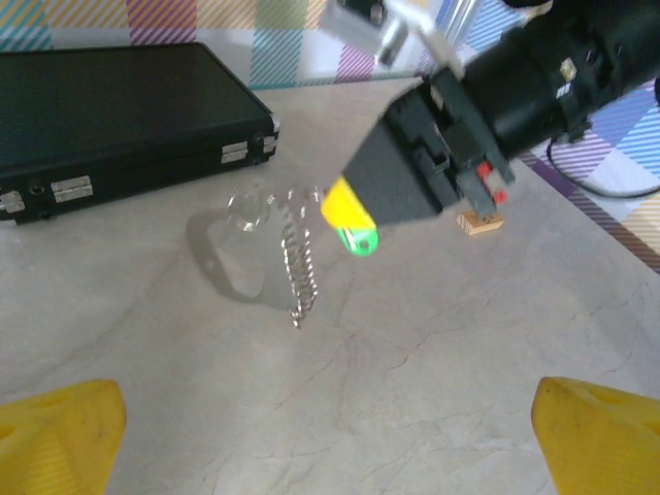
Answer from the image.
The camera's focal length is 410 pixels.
Query: Between pixel (533, 283) and pixel (524, 139), which is at greater depth? Return JSON.
Result: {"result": "pixel (533, 283)"}
Query: Find the distance between pixel (584, 161) and the camera. (in millimetres) Return JSON.
Result: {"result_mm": 696}
Query: Check which of pixel (563, 239) and pixel (452, 284) is farther from the camera. Return JSON.
Result: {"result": "pixel (563, 239)"}
Query: Judge whether pixel (363, 470) lies more than 100 mm away from the camera. Return JSON.
Result: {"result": true}
Query: From the camera, how far is pixel (404, 460)? (in millimetres) Return JSON.
Result: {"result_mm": 322}
Query: I'm wondering how far pixel (363, 470) is from pixel (524, 139). (in millimetres) Return JSON.
Result: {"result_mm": 260}
